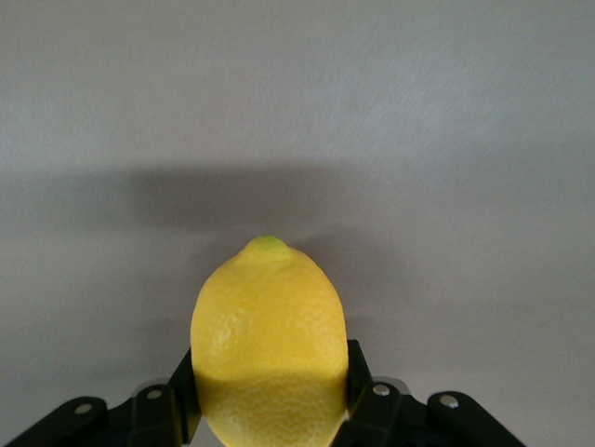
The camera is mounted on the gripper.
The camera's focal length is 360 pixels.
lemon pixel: 268,345
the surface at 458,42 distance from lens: 14.9 centimetres
